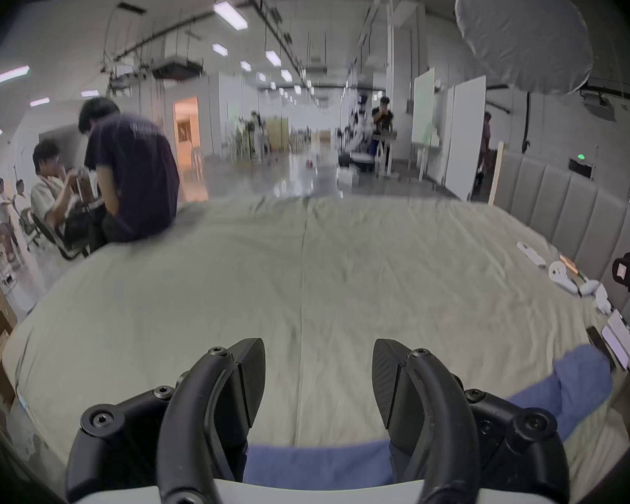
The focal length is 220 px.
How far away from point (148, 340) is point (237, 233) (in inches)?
16.85

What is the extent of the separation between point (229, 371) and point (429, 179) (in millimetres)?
4473

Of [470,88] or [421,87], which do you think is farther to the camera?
[421,87]

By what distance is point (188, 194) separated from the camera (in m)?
3.238

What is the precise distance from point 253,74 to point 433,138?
6.347m

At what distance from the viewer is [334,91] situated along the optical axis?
5717mm

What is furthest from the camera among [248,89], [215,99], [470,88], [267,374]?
[248,89]

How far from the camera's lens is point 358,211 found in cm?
81.6

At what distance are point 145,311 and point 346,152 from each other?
4.190 metres

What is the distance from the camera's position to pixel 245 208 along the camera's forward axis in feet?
2.790

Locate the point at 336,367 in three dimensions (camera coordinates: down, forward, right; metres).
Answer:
(0.169, 0.287, 0.031)

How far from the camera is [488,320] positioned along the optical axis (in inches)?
13.04

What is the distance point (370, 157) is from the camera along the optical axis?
3.814 meters

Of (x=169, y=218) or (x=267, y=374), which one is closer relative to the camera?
(x=267, y=374)

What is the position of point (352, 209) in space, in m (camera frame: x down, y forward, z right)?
(-0.167, 0.833, 0.147)

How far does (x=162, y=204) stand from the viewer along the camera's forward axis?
2.247ft

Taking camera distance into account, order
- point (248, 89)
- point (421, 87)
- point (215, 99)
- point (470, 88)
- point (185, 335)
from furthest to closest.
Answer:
point (248, 89) > point (215, 99) > point (421, 87) > point (470, 88) > point (185, 335)

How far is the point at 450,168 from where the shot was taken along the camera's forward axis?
2.829 meters

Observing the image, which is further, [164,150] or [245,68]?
[245,68]

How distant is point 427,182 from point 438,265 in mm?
3744

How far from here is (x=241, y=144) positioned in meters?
5.719

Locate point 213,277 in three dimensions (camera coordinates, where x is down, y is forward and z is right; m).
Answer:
(0.060, 0.465, -0.235)

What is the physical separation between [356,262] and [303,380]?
31.5cm
